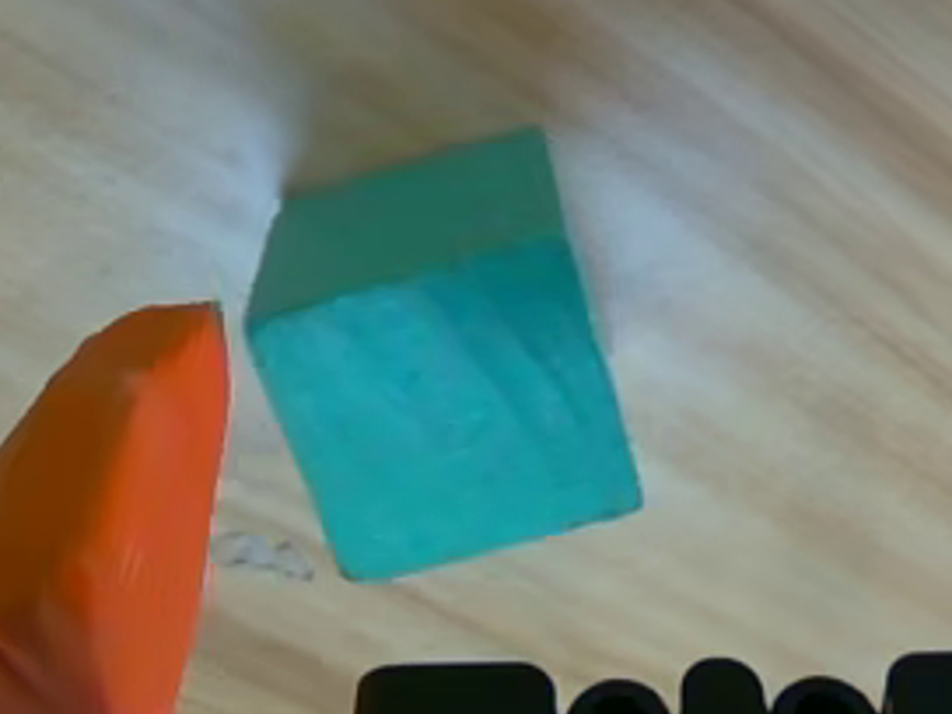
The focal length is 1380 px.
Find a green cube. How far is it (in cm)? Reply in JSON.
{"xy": [449, 355], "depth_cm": 16.5}
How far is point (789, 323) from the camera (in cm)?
21.2
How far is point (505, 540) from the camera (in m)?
0.176
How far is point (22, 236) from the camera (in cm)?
19.8
